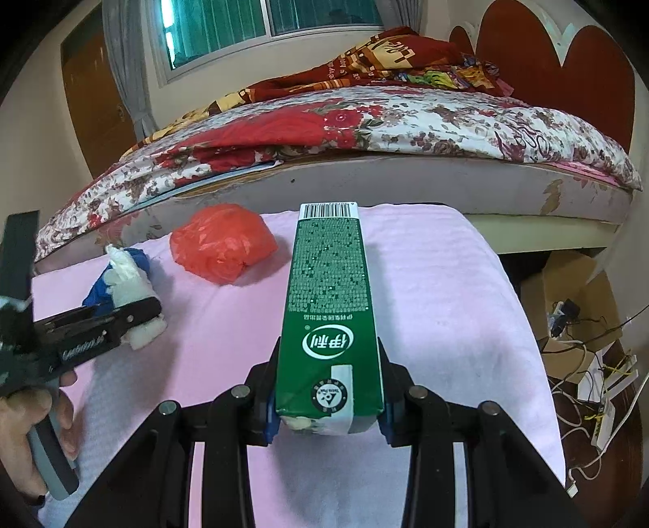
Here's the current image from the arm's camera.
Q1. How much farther away does the bed at <365, 122> sit than the green milk carton at <329, 293>?
a) 33.1 centimetres
b) 16.1 centimetres
A1. b)

Q2. What depth would a depth sensor at the camera report for the spot at pixel <230, 279>?
a) 18.9 centimetres
b) 32.1 centimetres
A2. a)

Q3. Find the distance between the spot at pixel <315, 405> and the camera.
a) 4.4 centimetres
b) 7.5 centimetres
c) 12.8 centimetres
d) 2.6 centimetres
A3. b)

Q4. Depth of the spot at pixel <288, 206> minus depth of the spot at pixel <415, 388>?
a) 24.6 centimetres
b) 14.6 centimetres
c) 41.3 centimetres
A4. a)

Q5. Check whether the distance from the camera to the spot at pixel <167, 300> exceeds 10 centimetres.
a) Yes
b) No
A5. a)

Q6. Distance of the spot at pixel <242, 381> from camera < 8 centimetres?
a) Yes
b) No
A6. b)

Q7. Is the separation between the spot at pixel <467, 281> and the camera under 40 centimetres?
a) No
b) Yes
A7. b)

